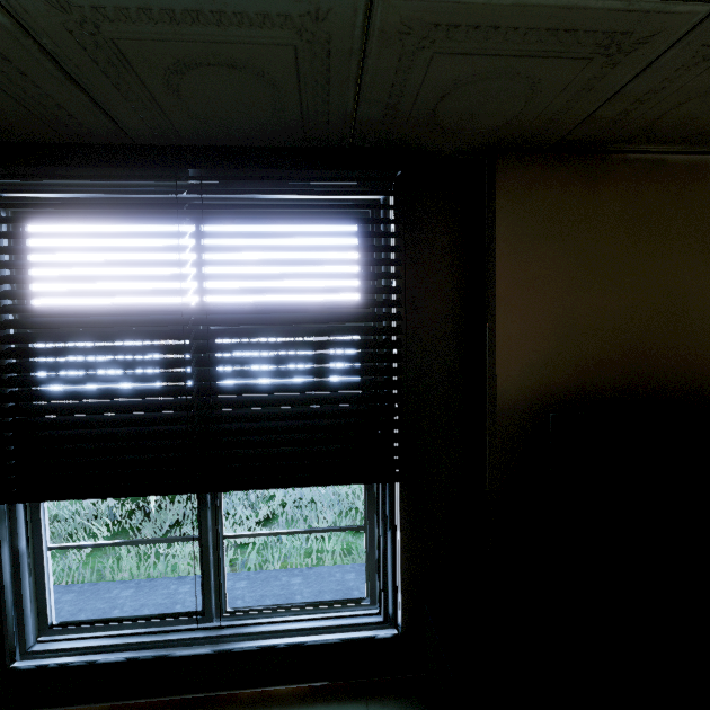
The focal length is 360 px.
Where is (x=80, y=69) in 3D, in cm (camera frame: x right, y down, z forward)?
(-93, -96, 121)

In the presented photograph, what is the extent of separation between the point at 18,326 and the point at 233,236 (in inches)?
43.0

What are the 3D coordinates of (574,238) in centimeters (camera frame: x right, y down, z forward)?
(112, -60, 186)

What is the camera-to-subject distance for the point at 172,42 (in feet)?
3.65

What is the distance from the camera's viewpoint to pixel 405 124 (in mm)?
1581

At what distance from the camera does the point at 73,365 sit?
68.2 inches

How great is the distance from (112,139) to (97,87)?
37cm

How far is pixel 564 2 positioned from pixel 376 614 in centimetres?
264

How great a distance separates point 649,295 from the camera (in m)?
1.91

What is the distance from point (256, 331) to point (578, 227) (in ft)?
5.66

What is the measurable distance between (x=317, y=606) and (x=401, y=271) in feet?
6.16

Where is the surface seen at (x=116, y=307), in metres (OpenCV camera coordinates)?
(-1.15, -0.23, 1.74)

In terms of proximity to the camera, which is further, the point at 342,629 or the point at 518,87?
the point at 342,629

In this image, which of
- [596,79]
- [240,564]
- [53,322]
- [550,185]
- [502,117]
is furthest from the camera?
[240,564]

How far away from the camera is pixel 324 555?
365 centimetres

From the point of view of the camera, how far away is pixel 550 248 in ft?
6.06

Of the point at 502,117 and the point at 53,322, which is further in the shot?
the point at 53,322

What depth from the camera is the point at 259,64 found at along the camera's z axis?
1215mm

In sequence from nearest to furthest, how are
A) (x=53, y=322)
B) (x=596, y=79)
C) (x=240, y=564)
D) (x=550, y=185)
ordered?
(x=596, y=79) → (x=53, y=322) → (x=550, y=185) → (x=240, y=564)

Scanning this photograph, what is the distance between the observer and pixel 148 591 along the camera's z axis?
323 cm

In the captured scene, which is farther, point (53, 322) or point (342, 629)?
point (342, 629)

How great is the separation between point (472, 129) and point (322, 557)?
377cm

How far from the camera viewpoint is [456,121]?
1.57 meters
